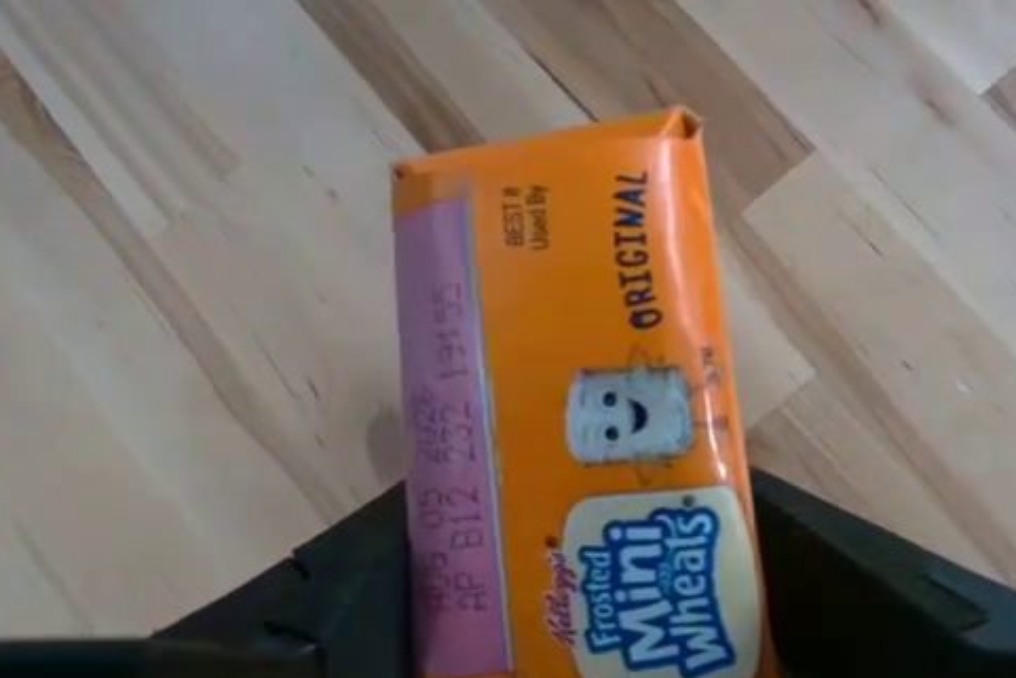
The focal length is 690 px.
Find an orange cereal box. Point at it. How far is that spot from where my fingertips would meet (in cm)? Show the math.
Where the fingertips would meet: pixel (598, 494), depth ~ 10.9 cm
Orange cereal box: pixel (586, 526), depth ~ 7.8 cm
Forward = object depth - fingertip depth = 7.8 - 10.9 = -3.1 cm
Right of the fingertips ~ -0.4 cm
Down from the fingertips ~ -0.2 cm
Straight-line distance = sqrt(forward**2 + right**2 + down**2) = sqrt((-3.1)**2 + (-0.4)**2 + (-0.2)**2) = 3.1 cm
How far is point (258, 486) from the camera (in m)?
0.21
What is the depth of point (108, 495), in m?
0.22
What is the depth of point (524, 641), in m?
0.08
